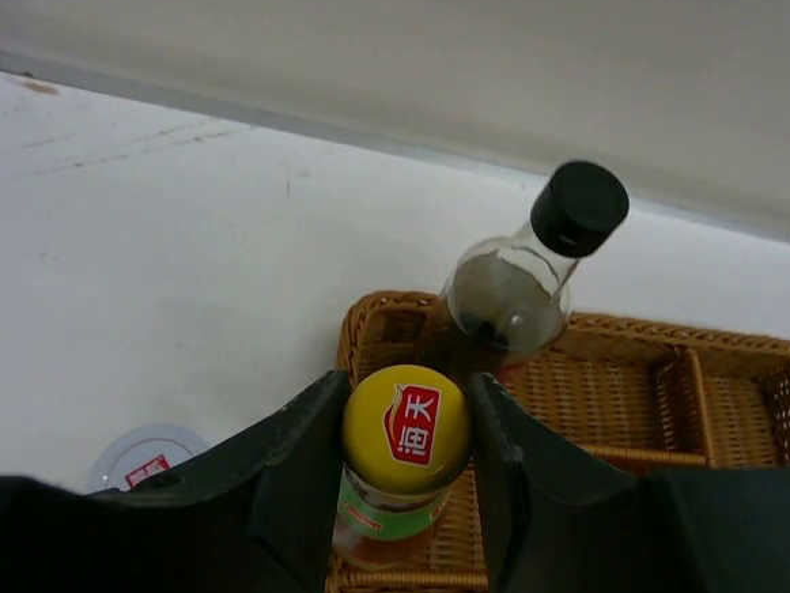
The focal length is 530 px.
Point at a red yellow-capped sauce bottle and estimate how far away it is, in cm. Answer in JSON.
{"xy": [405, 433], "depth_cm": 12.8}
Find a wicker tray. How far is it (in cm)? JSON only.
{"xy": [650, 396], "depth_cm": 44.9}
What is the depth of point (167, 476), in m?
0.078
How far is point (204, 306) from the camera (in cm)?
41.6
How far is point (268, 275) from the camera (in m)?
0.438
